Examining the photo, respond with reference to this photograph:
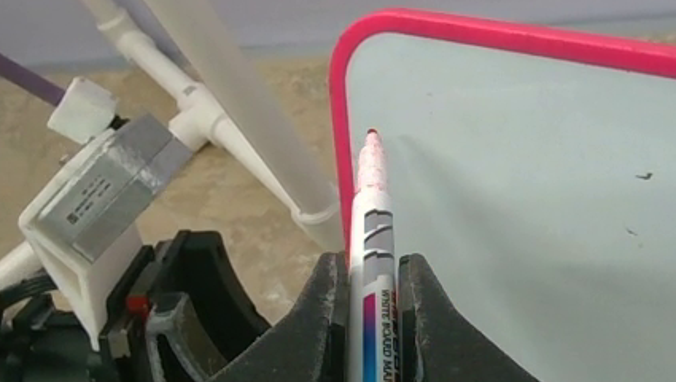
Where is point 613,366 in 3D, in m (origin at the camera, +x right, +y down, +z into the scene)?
(0.082, 0.052, 0.199)

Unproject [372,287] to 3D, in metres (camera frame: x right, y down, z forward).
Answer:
(0.007, 0.018, 0.126)

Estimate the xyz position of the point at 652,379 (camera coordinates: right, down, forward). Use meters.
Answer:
(0.090, 0.054, 0.191)

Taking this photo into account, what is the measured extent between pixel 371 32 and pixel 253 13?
49.3cm

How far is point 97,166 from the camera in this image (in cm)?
22.6

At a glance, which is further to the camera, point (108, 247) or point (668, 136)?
point (108, 247)

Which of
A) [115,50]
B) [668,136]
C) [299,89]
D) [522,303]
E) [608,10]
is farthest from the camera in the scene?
[115,50]

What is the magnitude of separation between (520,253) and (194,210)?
1.308 feet

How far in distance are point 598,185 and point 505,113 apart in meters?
0.032

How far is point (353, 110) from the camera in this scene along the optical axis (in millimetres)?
216

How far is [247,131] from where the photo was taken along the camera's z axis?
0.389 meters

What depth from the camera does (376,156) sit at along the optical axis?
177 mm

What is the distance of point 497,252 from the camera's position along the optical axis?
211 millimetres

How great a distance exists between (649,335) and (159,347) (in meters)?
0.153

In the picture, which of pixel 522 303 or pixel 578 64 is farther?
pixel 522 303

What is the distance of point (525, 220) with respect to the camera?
199 mm

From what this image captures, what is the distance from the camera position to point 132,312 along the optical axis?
24.4 centimetres

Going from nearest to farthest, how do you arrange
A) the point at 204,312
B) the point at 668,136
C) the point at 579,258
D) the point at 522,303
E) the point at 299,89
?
the point at 668,136
the point at 579,258
the point at 522,303
the point at 204,312
the point at 299,89

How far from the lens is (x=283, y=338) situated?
0.333ft

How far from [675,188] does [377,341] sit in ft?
0.334

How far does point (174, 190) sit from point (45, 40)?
12.95 inches

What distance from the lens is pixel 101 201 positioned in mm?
228

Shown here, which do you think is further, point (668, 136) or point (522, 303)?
point (522, 303)
